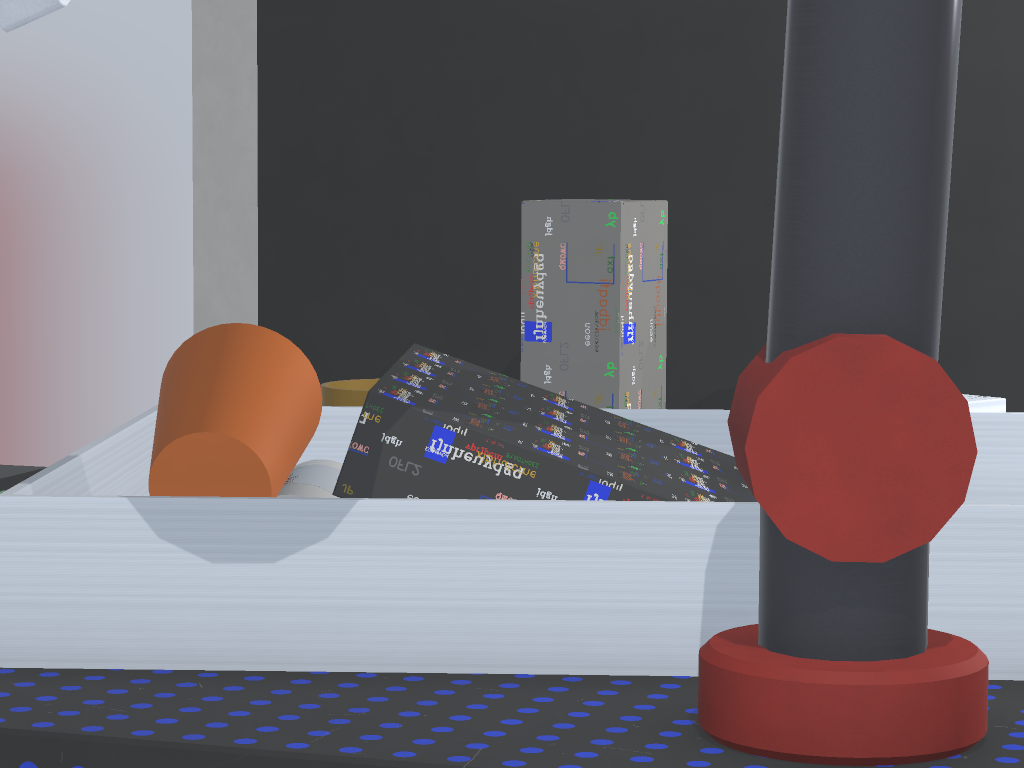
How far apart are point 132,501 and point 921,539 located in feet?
1.155

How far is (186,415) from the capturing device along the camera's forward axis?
113.2cm

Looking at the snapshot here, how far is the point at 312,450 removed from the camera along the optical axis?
147.4 cm

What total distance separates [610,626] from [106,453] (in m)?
0.342

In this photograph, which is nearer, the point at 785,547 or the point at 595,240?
the point at 785,547

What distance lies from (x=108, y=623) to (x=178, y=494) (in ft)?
0.235

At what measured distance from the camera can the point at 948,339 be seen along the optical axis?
5.671 ft

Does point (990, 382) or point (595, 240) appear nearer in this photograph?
point (595, 240)

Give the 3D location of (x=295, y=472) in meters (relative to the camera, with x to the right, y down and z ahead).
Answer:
(-0.110, 0.045, 1.271)

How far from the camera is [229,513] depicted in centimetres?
107.9

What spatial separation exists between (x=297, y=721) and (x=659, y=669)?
0.570 feet

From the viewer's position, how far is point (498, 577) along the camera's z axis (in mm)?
1078

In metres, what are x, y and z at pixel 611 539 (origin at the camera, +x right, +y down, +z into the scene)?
(0.043, 0.067, 1.075)

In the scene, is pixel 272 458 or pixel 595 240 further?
pixel 595 240

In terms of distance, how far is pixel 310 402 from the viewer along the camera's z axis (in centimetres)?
119.6

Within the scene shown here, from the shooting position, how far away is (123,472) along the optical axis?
1.346 meters

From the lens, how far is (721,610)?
107.6 cm

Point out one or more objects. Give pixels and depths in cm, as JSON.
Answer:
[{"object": "cup", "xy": [233, 414], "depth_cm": 113.0}]
